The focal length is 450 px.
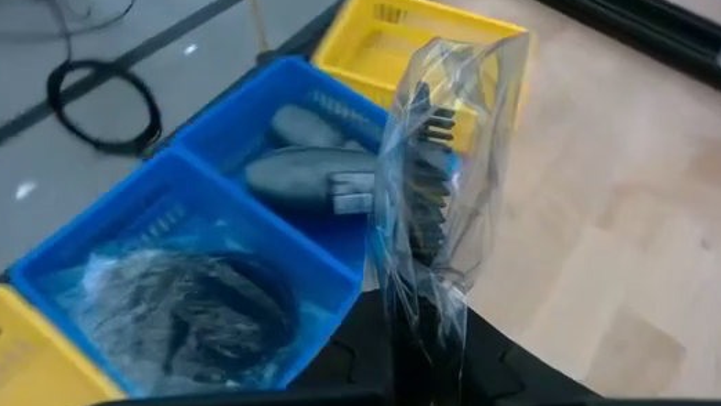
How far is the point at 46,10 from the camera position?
5.565ft

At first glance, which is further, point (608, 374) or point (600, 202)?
point (600, 202)

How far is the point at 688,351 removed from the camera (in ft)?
0.96

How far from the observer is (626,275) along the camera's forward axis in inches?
12.57

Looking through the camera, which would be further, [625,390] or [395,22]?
[395,22]

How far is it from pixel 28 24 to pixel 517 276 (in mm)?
1995

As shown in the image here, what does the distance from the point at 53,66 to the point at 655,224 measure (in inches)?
71.30

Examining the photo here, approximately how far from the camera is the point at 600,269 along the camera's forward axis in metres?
0.32

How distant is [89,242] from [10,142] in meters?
1.43

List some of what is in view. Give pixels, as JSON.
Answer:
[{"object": "clear pouch", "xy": [435, 165]}]

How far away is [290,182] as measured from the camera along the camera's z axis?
0.902ft

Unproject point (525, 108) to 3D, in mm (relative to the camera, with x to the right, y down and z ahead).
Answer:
(149, -85, 405)

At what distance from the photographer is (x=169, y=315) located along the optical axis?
0.736ft

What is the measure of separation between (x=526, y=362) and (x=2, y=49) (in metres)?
2.04

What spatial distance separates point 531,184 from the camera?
1.175 ft

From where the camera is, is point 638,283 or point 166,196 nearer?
point 166,196

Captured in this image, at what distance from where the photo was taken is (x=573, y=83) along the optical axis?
0.43 metres

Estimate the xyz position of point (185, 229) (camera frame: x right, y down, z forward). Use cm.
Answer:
(-11.9, 1.8, 30.4)
